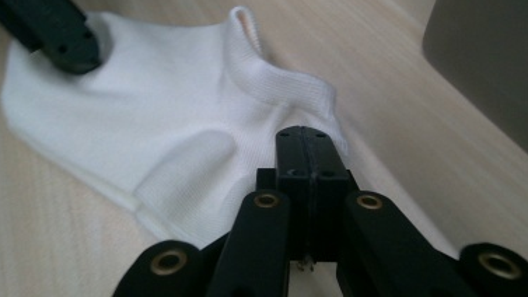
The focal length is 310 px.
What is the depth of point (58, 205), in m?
0.124
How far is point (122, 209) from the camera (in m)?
0.116
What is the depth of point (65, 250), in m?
0.115
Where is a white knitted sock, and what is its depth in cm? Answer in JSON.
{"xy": [160, 125], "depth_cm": 10.6}
